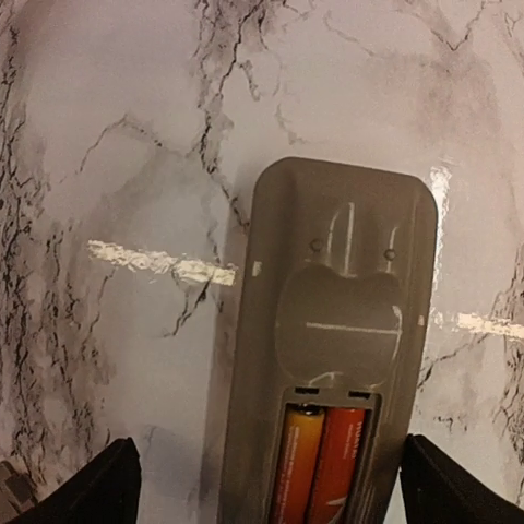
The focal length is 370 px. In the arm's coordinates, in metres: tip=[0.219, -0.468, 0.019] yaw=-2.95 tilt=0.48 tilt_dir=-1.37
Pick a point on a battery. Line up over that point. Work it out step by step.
Battery: at (304, 423)
Where the gripper would land: (269, 461)
Error right in the picture ≈ 0.009 m
Error up in the picture ≈ 0.016 m
Picture right, in the arm's axes = (cos(yaw), sin(yaw)) = (cos(-2.95), sin(-2.95)) = (-0.982, -0.190)
Picture up, in the arm's axes = (-sin(yaw), cos(yaw)) = (0.190, -0.982)
Move = error right * picture right + error up * picture up = 0.009 * (-0.982, -0.190) + 0.016 * (0.190, -0.982) = (-0.006, -0.017) m
Target = tip + move = (0.219, -0.468) + (-0.006, -0.017) = (0.213, -0.485) m
Length of the move = sqrt((-0.006)^2 + (-0.017)^2) = 0.018 m
Already lined up (within 0.02 m)? 0.018 < 0.02, so yes
